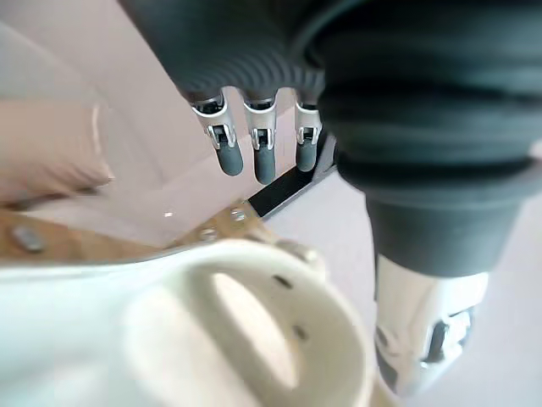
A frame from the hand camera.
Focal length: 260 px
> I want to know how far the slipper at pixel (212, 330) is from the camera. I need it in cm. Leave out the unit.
10.4
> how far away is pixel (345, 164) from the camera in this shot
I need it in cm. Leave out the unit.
6.3
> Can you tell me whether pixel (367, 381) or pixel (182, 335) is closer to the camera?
pixel (182, 335)
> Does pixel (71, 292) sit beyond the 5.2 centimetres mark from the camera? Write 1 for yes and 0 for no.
1
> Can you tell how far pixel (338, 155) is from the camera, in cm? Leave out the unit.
6.6
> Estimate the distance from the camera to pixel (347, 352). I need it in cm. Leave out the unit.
10.2
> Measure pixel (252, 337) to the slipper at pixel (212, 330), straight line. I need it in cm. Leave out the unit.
1.8
